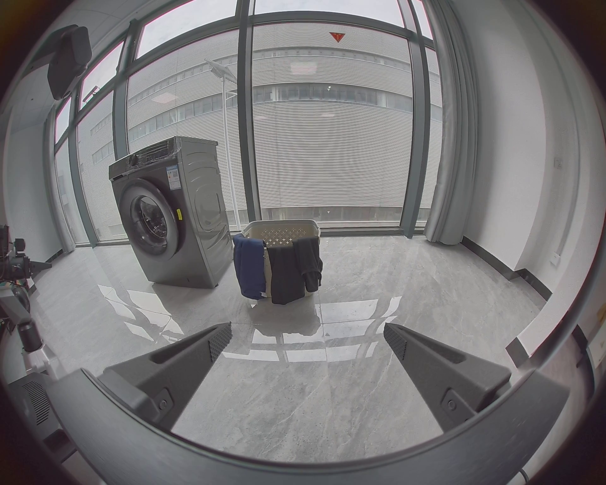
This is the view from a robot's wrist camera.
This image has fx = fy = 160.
**For my lab report, what is the width of the black garment at (306, 246)? Round it.**
10 cm

**What is the maximum extent of the black garment at (306, 246)? Round it.**
23 cm

**What is the distance between the camera and the blue cloth? Round it.**
67 cm

**Between the black garment at (306, 246) and the basket, which is further from where the shot was taken?**
the basket

